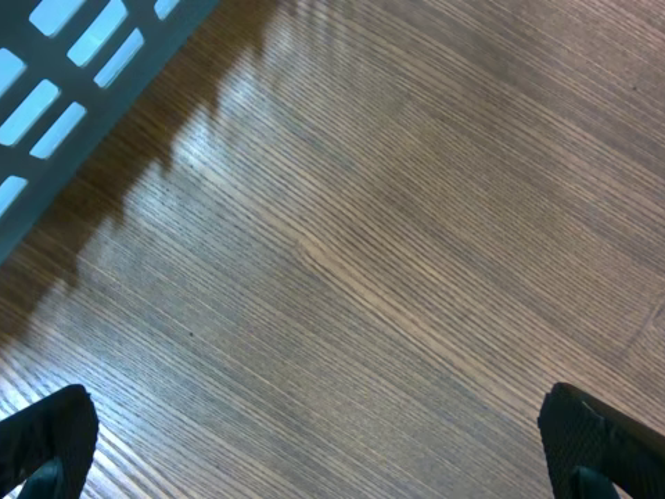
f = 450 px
> is point (408, 476) closer than 9.5 centimeters to the camera
Return a boolean.
false
> Next, the distance between point (588, 28) and point (408, 476). (in cm)
Looks like 24.6 centimeters.
> How far is point (82, 251) from me, looking through this camera (cm)?
Point (82, 251) sits about 21.7 centimeters away.
> Tell me the distance between the camera and point (93, 388). (in cm)
Depth: 21.3 centimeters.
